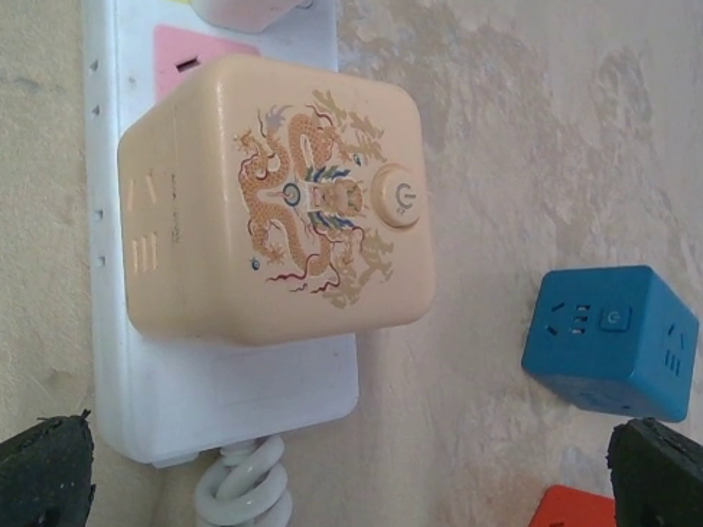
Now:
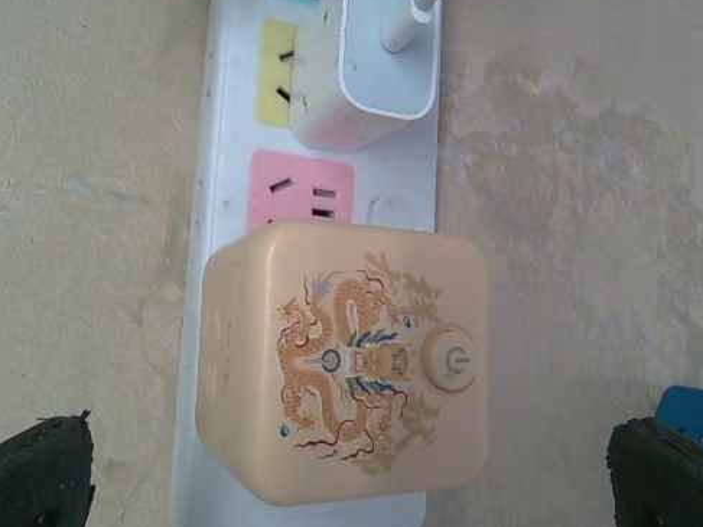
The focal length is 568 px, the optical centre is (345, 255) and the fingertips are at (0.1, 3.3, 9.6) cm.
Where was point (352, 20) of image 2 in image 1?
out of view
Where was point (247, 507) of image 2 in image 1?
[190, 394]
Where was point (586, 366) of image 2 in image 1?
[484, 256]
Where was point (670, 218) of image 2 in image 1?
[537, 127]
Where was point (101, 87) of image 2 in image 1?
out of view
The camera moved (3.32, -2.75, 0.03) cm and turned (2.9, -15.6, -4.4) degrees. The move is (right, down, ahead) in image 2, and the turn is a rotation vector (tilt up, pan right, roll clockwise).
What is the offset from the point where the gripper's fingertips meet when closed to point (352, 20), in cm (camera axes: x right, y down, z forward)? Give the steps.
Same point in image 1: out of view, so can't triangulate
Estimated depth: about 14.4 cm
Right of the camera = (x - centre x) * depth / focal length = (352 - 345) * 14.4 / 568 = 0.2 cm
Down from the camera = (y - centre y) * depth / focal length = (20 - 255) * 14.4 / 568 = -6.0 cm
Offset = (right, down, depth) - fingertips = (0.2, -6.0, 14.4) - (0.1, 3.3, 9.6) = (0.1, -9.3, 4.8) cm
Between the fingers? no
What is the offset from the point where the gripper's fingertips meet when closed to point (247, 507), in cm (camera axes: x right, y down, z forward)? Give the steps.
Same point in image 1: (190, 394)
Lens distortion: small
Corrected for the turn = (190, 394) rotated by (-2.9, 15.6, 4.4) degrees = (336, 413)
Parallax in y = 413 - 507 = -94 px
Pixels from centre = 413 - 255 = 158 px
Depth = (focal length * move down - pixels from centre * move ahead) / parallax = (568 * (-2.75) - 158 * 0.03) / (-94) = (-1562 - 4.74) / (-94) = -1566.74 / (-94) = 16.7 cm
Right of the camera = (x - centre x) * depth / focal length = (247 - 345) * 16.7 / 568 = -2.9 cm
Down from the camera = (y - centre y) * depth / focal length = (507 - 255) * 16.7 / 568 = 7.4 cm
Offset = (right, down, depth) - fingertips = (-2.9, 7.4, 16.7) - (0.1, 3.3, 9.6) = (-3.0, 4.1, 7.1) cm
Between the fingers? no
